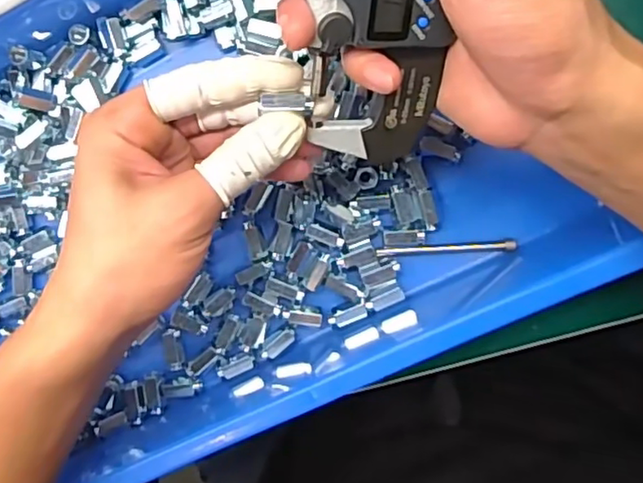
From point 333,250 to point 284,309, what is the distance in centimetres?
4.2

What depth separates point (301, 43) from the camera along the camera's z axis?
21.0 cm

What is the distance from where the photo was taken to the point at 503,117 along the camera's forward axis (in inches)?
8.67

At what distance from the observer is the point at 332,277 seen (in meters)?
0.340

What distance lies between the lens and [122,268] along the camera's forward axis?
0.695 ft

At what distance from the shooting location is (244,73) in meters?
0.224

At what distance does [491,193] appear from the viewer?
334 mm

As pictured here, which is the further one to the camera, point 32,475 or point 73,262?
point 32,475

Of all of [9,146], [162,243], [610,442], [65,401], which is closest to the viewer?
[162,243]

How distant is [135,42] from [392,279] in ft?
0.631

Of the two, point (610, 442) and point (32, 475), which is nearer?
point (32, 475)

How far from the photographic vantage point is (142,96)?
8.60 inches

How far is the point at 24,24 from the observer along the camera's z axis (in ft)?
0.995

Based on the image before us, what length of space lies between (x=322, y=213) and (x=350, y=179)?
0.081 feet

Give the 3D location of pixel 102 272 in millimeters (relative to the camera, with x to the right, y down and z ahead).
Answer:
(-79, 11, 212)

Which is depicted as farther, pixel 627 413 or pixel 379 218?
pixel 627 413

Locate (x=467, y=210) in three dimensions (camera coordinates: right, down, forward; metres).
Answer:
(0.076, -0.018, 0.338)

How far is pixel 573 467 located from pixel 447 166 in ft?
0.650

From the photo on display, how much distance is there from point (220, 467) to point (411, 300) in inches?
12.45

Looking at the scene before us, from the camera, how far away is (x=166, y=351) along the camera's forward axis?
1.127ft

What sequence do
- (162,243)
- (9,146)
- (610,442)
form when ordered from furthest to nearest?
(610,442) > (9,146) > (162,243)

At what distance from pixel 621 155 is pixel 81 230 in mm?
191

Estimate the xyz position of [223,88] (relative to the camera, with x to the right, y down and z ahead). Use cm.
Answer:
(-3.8, -5.9, 22.5)
